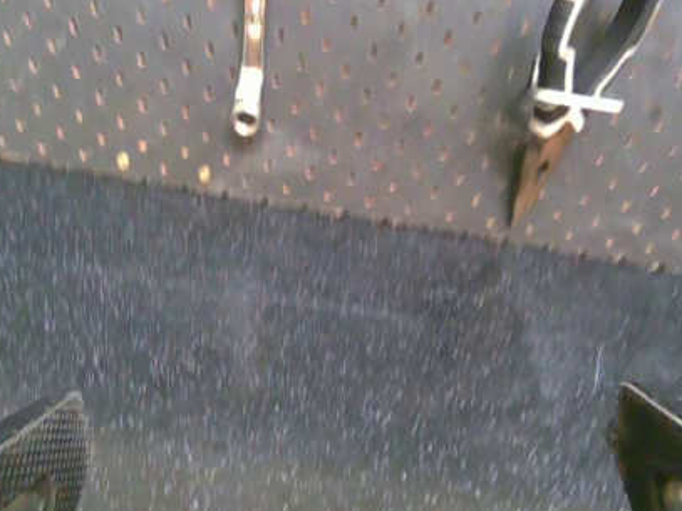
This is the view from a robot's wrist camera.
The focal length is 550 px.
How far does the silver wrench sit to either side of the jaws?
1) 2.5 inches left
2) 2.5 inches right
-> 1
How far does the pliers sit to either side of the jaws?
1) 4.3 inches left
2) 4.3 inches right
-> 2
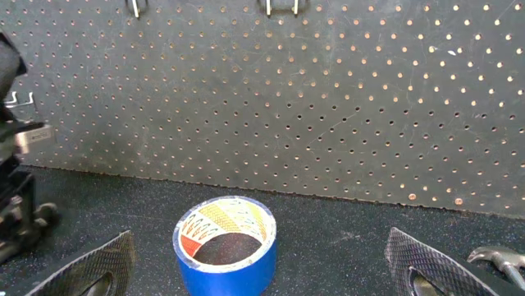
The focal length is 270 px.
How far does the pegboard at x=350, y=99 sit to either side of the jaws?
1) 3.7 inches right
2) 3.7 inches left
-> 1
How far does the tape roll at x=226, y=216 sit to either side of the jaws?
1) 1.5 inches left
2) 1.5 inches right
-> 1
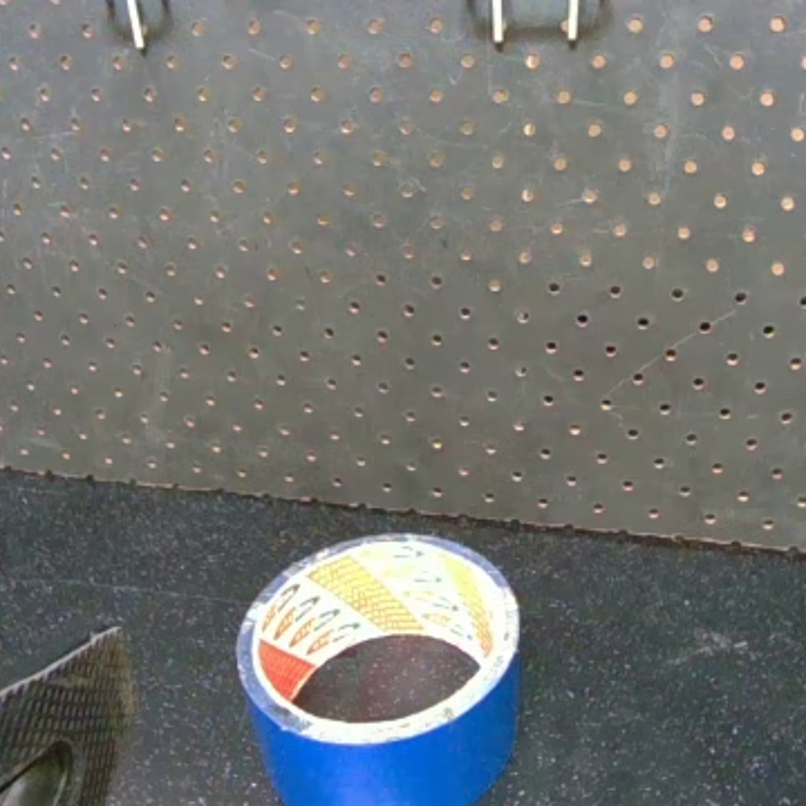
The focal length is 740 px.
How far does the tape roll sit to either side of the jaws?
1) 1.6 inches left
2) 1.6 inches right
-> 1
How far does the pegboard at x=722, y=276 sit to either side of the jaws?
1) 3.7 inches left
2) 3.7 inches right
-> 2
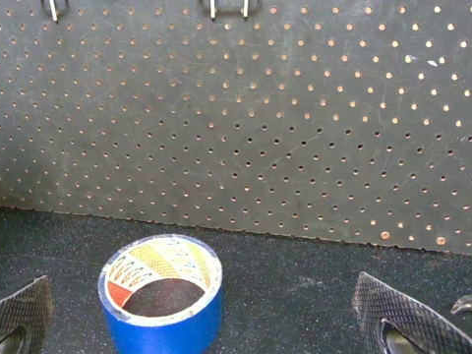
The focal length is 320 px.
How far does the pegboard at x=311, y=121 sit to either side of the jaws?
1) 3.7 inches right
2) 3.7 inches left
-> 1
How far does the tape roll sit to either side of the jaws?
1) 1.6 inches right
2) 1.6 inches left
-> 2
